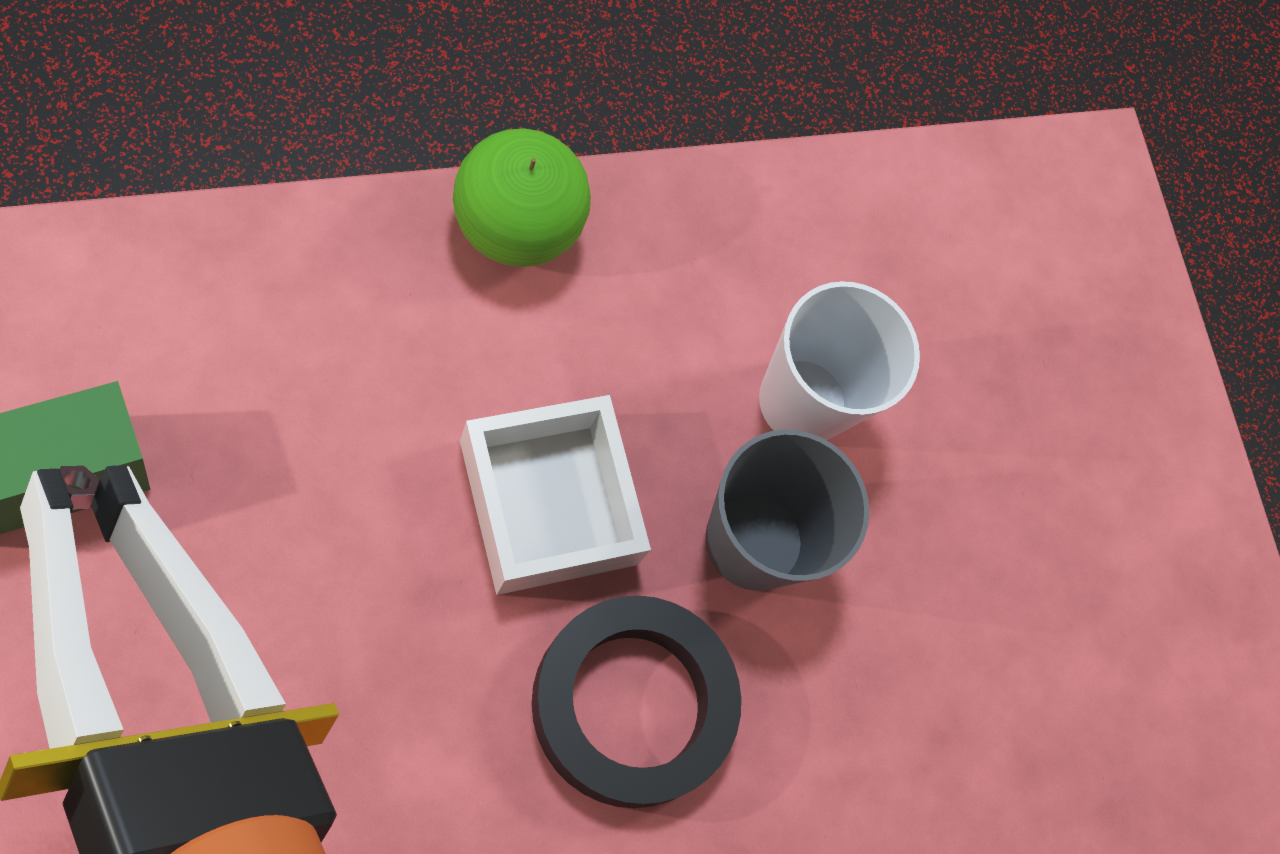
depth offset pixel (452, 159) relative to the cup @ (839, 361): 31.5 in.
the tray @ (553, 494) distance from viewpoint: 37.0 in.
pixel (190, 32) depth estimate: 69.7 in.
